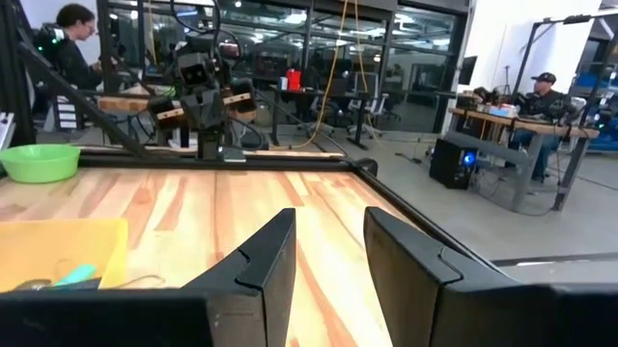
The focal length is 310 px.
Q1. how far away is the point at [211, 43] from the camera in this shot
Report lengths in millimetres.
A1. I'd say 578 millimetres.

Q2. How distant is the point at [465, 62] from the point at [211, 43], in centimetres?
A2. roughly 401.3 centimetres

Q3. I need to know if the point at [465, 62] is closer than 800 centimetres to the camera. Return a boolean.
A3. True

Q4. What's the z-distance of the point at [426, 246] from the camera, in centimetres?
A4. Looks like 7.8 centimetres.

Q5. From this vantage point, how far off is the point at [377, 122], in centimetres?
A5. 533.0 centimetres or so.

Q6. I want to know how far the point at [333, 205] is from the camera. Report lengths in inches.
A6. The depth is 24.1 inches.

